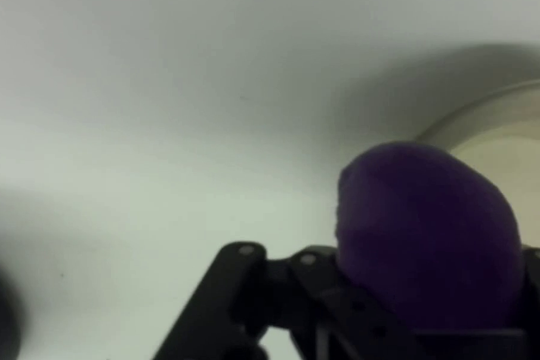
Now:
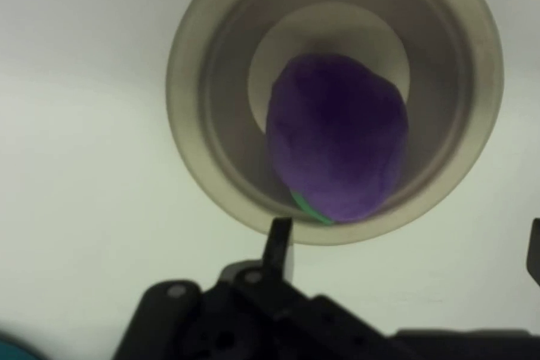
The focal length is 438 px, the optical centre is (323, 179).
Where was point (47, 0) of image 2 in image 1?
[242, 155]
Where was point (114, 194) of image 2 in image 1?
hidden
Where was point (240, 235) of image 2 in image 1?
hidden
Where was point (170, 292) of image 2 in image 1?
on the gripper
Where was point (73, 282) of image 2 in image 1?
out of view
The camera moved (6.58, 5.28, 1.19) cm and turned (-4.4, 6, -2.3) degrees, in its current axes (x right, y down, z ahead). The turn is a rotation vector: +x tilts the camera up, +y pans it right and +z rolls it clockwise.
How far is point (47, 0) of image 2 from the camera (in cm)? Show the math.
Match in image 1: (242, 155)
Lens distortion: small
With the camera's turn undone = (242, 155) rotated by (4.4, -6, 2.3) degrees = (194, 116)
Shift in x = 194 - 47 = 147 px
Pixels from centre = 194 - 323 = -129 px
Depth = (focal length * move right - pixels from centre * move ahead) / shift = (438 * 6.58 - (-129) * 1.19) / 147 = (2882.04 - (-153.51)) / 147 = 3035.55 / 147 = 20.7 cm
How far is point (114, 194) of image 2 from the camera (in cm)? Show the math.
Match in image 1: hidden, so can't triangulate
Depth by eye ~ 25.8 cm
